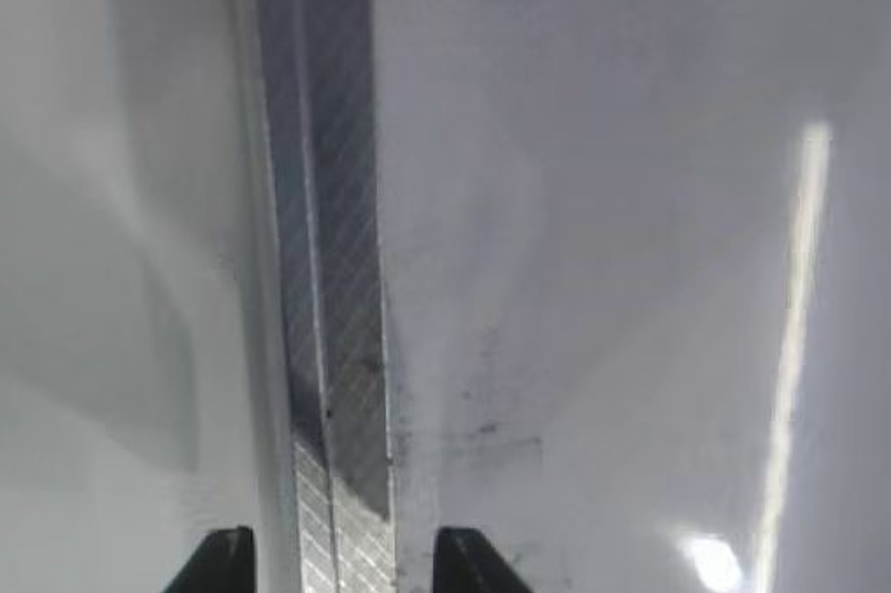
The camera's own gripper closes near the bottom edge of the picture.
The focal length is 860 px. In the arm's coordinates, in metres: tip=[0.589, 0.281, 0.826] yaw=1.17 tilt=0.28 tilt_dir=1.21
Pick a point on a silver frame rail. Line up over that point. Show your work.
Silver frame rail: pixel (339, 409)
Where the gripper would land: (313, 524)
Error right in the picture ≈ 0.004 m
Error up in the picture ≈ 0.019 m
Picture right, in the arm's axes = (cos(yaw), sin(yaw)) = (cos(1.17), sin(1.17)) = (0.390, 0.921)
Picture up, in the arm's axes = (-sin(yaw), cos(yaw)) = (-0.921, 0.390)
Move = error right · picture right + error up · picture up = 0.004 · (0.390, 0.921) + 0.019 · (-0.921, 0.390) = (-0.016, 0.011) m
Target = tip + move = (0.589, 0.281) + (-0.016, 0.011) = (0.573, 0.292) m
Length of the move = √((-0.016)² + 0.011²) = 0.019 m
Already lined up (within 0.02 m)? 0.019 < 0.02, so yes
